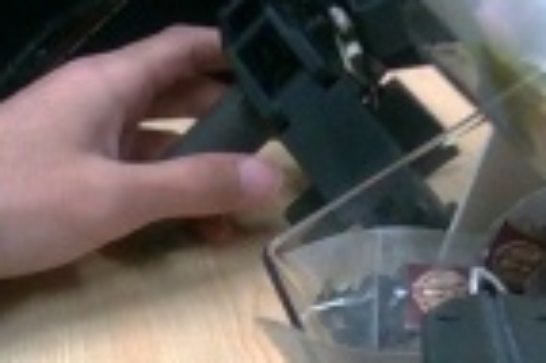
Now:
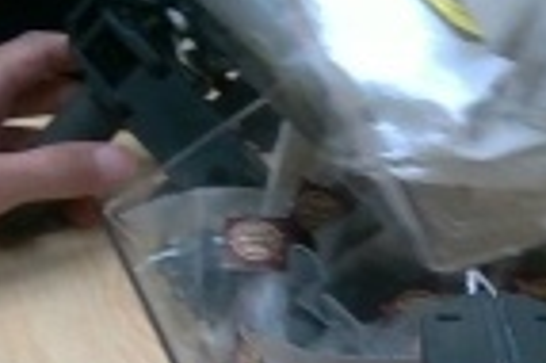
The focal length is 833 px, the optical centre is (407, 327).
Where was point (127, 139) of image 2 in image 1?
[276, 151]
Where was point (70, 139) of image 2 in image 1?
[214, 149]
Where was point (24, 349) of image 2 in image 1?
out of view
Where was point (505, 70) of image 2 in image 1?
out of view
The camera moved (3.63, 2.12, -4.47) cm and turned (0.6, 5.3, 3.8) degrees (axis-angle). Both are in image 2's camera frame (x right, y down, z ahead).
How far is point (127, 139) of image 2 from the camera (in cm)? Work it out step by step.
In image 1: (276, 151)
Lens distortion: small
Without the rotation = (276, 151) rotated by (-0.6, -5.3, -3.8) degrees = (185, 169)
Shift in x = 185 - 127 = 58 px
Pixels from centre = 185 - 407 = -222 px
Depth = (focal length * move right - pixels from centre * move ahead) / shift = (833 * 3.63 - (-222) * (-4.47)) / 58 = (3023.79 - 992.34) / 58 = 2031.45 / 58 = 35.0 cm
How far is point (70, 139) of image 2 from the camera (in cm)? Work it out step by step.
In image 1: (214, 149)
Lens distortion: small
Without the rotation = (214, 149) rotated by (-0.6, -5.3, -3.8) degrees = (120, 170)
Shift in x = 120 - 70 = 50 px
Pixels from centre = 120 - 407 = -287 px
Depth = (focal length * move right - pixels from centre * move ahead) / shift = (833 * 3.63 - (-287) * (-4.47)) / 50 = (3023.79 - 1282.89) / 50 = 1740.9 / 50 = 34.8 cm
